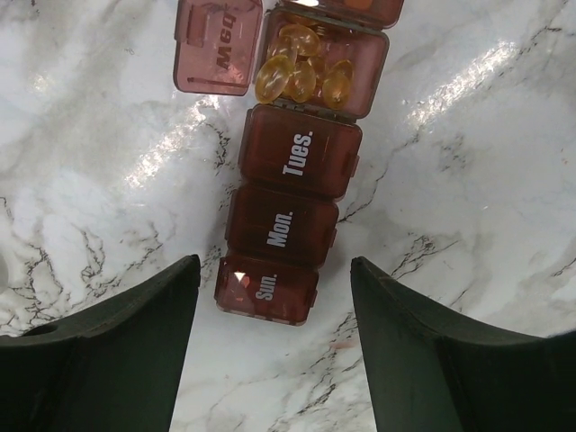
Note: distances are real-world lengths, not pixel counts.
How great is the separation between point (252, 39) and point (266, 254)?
0.243 ft

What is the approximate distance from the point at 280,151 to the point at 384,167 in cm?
4.9

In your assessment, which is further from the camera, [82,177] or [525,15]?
[82,177]

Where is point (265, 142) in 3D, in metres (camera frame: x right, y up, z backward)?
(-0.008, 0.026, -0.119)

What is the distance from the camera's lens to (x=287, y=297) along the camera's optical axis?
0.465ft

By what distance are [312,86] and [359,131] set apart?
0.071 ft

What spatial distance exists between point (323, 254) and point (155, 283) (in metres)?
0.061

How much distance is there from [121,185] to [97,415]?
0.101 m

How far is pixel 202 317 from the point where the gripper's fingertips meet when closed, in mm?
54

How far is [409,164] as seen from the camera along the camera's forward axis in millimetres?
145

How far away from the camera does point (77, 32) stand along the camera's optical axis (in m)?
0.128

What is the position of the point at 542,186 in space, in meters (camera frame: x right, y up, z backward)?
(0.107, 0.014, -0.148)

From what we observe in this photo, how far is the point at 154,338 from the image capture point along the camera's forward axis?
99 mm

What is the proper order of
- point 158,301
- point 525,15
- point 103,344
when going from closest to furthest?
point 103,344 < point 158,301 < point 525,15

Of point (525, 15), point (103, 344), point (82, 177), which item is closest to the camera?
point (103, 344)

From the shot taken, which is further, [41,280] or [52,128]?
[41,280]

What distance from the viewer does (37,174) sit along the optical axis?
0.148 metres

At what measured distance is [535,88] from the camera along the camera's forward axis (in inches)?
5.24

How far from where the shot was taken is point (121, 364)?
0.262 feet

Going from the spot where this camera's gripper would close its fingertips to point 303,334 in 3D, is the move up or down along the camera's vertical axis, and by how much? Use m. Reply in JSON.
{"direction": "down", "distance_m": 0.039}

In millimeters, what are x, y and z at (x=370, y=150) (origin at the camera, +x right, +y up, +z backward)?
(32, 28, -143)

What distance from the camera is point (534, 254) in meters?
0.160

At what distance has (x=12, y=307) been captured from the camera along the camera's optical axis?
175 millimetres

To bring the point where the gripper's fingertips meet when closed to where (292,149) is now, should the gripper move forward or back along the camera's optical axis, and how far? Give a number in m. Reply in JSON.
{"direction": "back", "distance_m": 0.029}

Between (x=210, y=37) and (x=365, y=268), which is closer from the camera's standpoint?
(x=210, y=37)

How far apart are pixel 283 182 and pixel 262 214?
0.015 metres

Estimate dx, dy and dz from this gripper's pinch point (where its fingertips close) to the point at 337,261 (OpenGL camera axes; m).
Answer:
(0.028, 0.000, -0.014)
